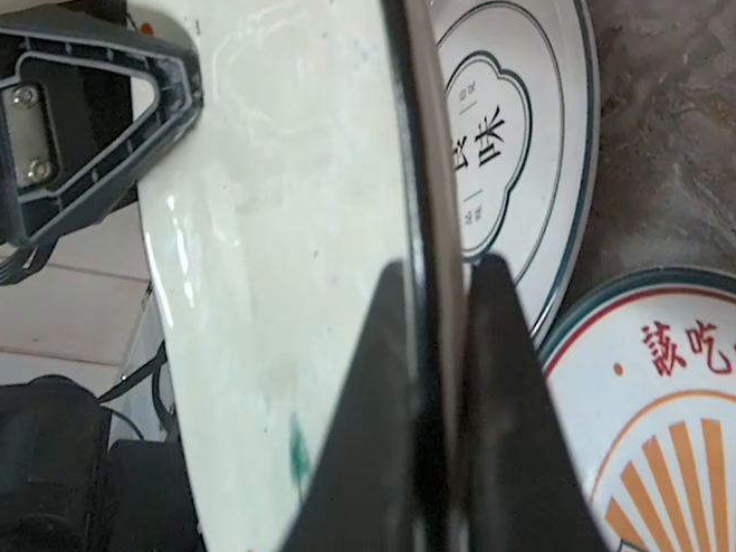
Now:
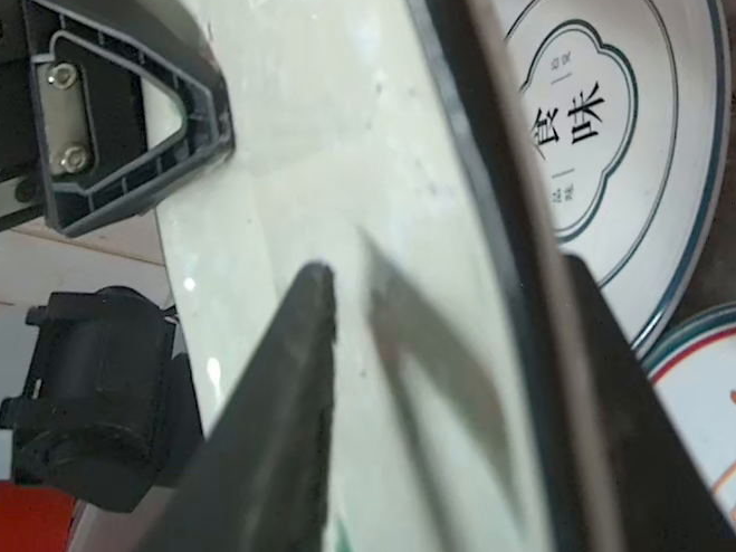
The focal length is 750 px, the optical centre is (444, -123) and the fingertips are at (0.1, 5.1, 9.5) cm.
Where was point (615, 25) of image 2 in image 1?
[512, 50]
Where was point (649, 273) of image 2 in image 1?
[545, 269]
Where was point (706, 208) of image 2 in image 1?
[583, 200]
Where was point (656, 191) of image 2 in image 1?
[549, 196]
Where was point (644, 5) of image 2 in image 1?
[534, 28]
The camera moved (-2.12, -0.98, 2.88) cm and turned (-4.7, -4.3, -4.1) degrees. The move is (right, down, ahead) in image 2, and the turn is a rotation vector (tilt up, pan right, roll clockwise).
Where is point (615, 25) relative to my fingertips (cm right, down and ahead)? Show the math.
Same point in image 1: (512, 50)
Lens distortion: small
Without the rotation = (512, 50) rotated by (4.7, 4.3, 4.1) degrees = (557, -6)
Shift in x = 557 - 615 = -58 px
Pixels from centre = 557 - 444 = 113 px
Depth = (focal length * move right - pixels from centre * move ahead) / shift = (750 * (-2.12) - 113 * 2.88) / (-58) = (-1590 - 325.44) / (-58) = -1915.44 / (-58) = 33.0 cm
Right of the camera ~ 7.6 cm
Down from the camera ~ 6.1 cm
Offset = (right, down, depth) - fingertips = (7.6, 6.1, 33.0) - (0.1, 5.1, 9.5) = (7.5, 1.0, 23.5) cm
If I closed now, would that point be between the fingertips? no
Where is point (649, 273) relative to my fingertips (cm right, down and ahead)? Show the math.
Same point in image 1: (545, 269)
Lens distortion: small
Without the rotation = (545, 269) rotated by (4.7, 4.3, 4.1) degrees = (572, 206)
Shift in x = 572 - 649 = -77 px
Pixels from centre = 572 - 444 = 128 px
Depth = (focal length * move right - pixels from centre * move ahead) / shift = (750 * (-2.12) - 128 * 2.88) / (-77) = (-1590 - 368.64) / (-77) = -1958.64 / (-77) = 25.4 cm
Right of the camera ~ 7.0 cm
Down from the camera ~ 12.6 cm
Offset = (right, down, depth) - fingertips = (7.0, 12.6, 25.4) - (0.1, 5.1, 9.5) = (6.9, 7.5, 15.9) cm
If I closed now, would that point be between the fingertips? no
